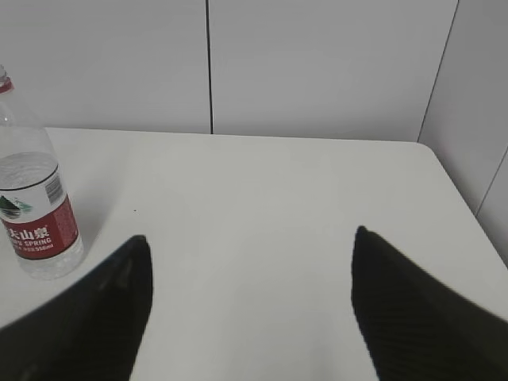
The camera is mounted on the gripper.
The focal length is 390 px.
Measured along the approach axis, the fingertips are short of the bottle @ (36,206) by 23 centimeters.
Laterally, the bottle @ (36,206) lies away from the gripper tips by 20 centimeters left.
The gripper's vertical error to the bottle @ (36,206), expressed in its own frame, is 10 centimeters down.
